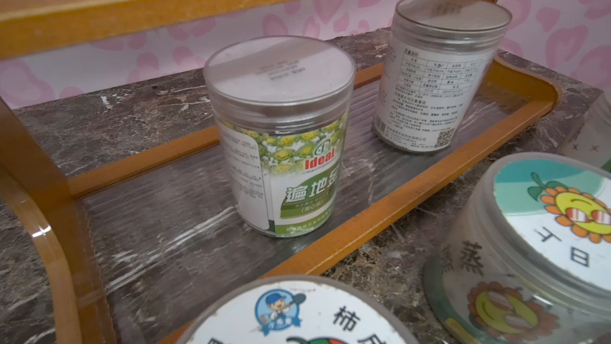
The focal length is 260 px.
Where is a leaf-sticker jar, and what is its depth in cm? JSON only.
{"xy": [280, 83], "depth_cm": 13.2}
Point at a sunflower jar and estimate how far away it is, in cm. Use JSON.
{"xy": [560, 252], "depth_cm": 10.8}
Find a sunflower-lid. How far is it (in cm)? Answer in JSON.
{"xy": [595, 233], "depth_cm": 11.4}
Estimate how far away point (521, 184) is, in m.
0.133
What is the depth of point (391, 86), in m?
0.236
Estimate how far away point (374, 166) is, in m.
0.259
